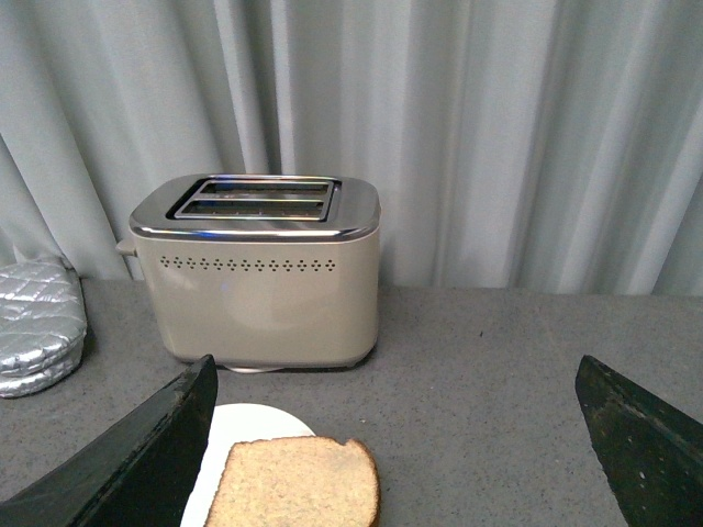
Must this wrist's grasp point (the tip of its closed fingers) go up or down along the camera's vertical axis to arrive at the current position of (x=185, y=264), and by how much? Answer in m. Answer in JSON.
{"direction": "up", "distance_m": 0.027}

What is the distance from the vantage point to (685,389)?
474 mm

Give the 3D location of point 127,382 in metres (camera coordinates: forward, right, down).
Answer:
(0.488, -0.252, 0.128)

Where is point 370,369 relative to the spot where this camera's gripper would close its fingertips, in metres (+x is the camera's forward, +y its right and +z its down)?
(0.403, 0.014, 0.093)

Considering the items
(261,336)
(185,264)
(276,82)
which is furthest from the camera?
(276,82)

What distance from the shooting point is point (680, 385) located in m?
0.48

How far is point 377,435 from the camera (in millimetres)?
426

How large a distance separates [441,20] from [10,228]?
663mm

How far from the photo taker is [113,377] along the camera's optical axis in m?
0.49

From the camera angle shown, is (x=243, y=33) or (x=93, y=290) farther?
(x=93, y=290)

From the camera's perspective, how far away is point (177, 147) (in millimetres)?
558

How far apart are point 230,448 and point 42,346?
0.25m

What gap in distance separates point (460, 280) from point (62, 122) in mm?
598

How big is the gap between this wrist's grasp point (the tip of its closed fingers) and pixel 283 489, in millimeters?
302

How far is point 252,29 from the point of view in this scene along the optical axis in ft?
1.73

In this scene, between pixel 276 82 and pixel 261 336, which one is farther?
pixel 276 82

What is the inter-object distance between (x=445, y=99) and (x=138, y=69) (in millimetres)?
375

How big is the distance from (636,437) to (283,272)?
14.28 inches

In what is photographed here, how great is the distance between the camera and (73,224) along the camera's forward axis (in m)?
0.62

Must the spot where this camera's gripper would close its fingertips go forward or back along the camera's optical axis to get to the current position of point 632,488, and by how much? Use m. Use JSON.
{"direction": "back", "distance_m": 0.019}

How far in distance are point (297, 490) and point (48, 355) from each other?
320 millimetres

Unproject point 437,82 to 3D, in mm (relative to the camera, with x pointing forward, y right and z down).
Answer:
(541, 106, -231)

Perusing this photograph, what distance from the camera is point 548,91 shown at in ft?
1.72

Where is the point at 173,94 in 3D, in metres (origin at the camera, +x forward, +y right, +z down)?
(0.526, -0.217, -0.211)

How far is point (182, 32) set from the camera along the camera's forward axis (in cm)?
51.7

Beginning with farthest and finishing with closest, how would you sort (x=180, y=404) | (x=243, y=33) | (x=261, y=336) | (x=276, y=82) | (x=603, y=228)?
(x=603, y=228), (x=276, y=82), (x=243, y=33), (x=261, y=336), (x=180, y=404)
